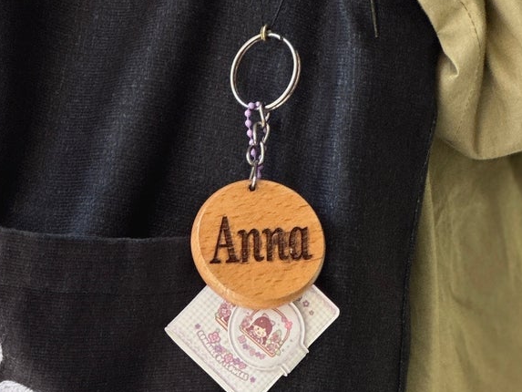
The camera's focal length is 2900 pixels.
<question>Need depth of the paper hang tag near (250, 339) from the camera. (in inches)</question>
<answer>The camera is 41.8 in from the paper hang tag near (250, 339).</answer>
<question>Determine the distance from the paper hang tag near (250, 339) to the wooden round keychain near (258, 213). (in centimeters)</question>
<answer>The distance is about 4.6 cm.</answer>
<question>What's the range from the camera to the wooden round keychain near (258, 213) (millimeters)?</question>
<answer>Somewhere near 1063 mm.</answer>
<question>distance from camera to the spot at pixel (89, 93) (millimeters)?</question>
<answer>Somewhere near 1086 mm.</answer>
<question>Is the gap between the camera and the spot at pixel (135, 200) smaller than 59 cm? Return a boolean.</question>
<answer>False</answer>
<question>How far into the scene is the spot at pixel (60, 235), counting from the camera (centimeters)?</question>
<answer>105.5 cm or so.</answer>
